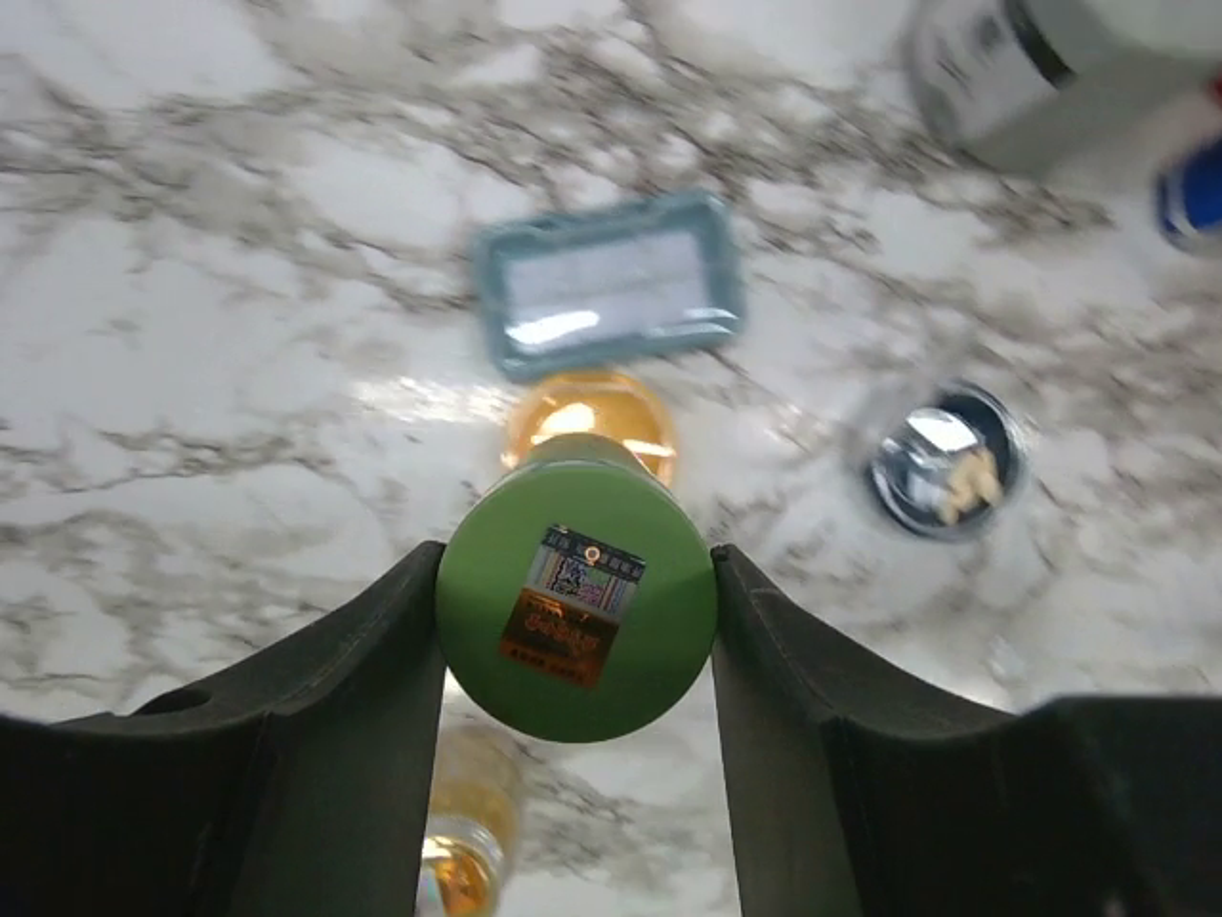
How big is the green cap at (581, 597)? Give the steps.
Actual size ~ 4.8 cm
Opposite edges: (474, 701), (677, 506)
Apparent size = sqrt((677 - 474)**2 + (701 - 506)**2) = 281 px
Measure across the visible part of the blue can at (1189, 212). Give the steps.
Actual size ~ 4.4 cm
Opposite edges: (1189, 157), (1189, 251)
Apparent size = 251 - 157 = 94 px
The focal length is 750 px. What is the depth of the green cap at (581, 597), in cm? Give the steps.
Distance = focal length * actual size / apparent size = 750 * 4.8 / 281 = 12.8 cm
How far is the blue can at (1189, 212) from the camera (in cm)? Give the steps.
Distance = focal length * actual size / apparent size = 750 * 4.4 / 94 = 35.1 cm
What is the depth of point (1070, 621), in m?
0.362
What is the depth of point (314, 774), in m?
0.078
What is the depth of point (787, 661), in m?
0.089
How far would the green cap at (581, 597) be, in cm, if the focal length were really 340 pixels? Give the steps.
Distance = focal length * actual size / apparent size = 340 * 4.8 / 281 = 5.8 cm
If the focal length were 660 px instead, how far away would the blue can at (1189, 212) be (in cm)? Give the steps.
Distance = focal length * actual size / apparent size = 660 * 4.4 / 94 = 30.9 cm
